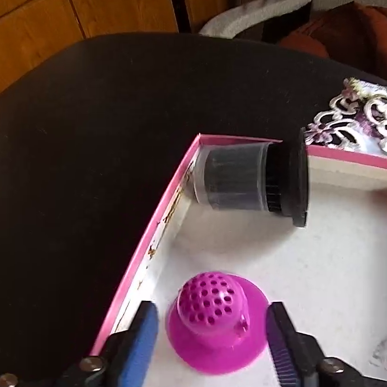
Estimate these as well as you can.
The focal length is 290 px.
How far does the spot at (124, 159) lie from the point of view of this shot?
[A] 26 centimetres
[B] 53 centimetres
Answer: A
How far does the magenta perforated dome at (216, 329) lie from the point of view of this shot?
[A] 38 centimetres
[B] 6 centimetres
[C] 21 centimetres
[D] 11 centimetres
Answer: D
How far does the spot at (269, 149) lie from the point of view of this shot?
[A] 10 centimetres
[B] 16 centimetres
Answer: B
How far does the spot at (35, 291) lie from the point of view of this shot?
[A] 11 centimetres
[B] 19 centimetres
Answer: B
How far does the spot at (318, 309) lie from the point of view of this shot?
[A] 14 centimetres
[B] 7 centimetres
Answer: A
How far does the spot at (352, 64) lie from the point of view of this shot?
[A] 31 centimetres
[B] 13 centimetres
[C] 48 centimetres
[D] 20 centimetres
Answer: C
